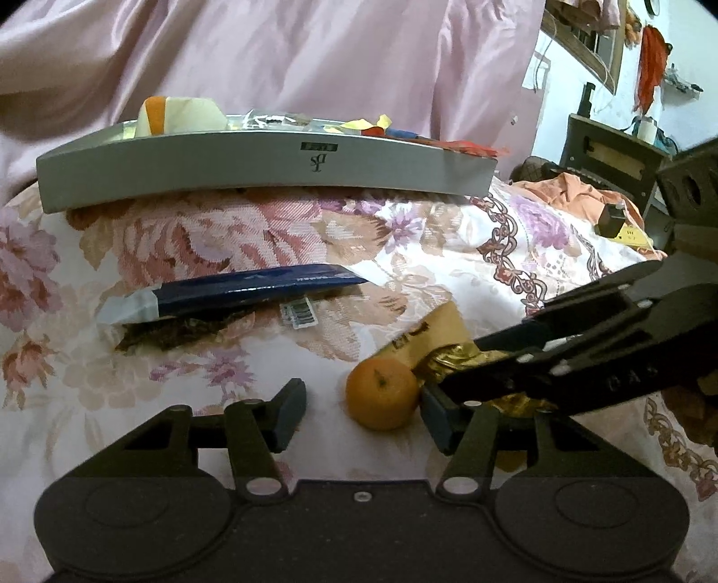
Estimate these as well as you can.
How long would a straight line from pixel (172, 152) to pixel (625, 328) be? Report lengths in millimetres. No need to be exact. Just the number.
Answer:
226
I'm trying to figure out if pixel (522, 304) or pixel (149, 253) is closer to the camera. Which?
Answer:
pixel (149, 253)
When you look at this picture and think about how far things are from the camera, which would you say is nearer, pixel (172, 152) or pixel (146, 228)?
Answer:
pixel (172, 152)
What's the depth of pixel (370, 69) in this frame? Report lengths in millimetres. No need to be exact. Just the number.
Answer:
464
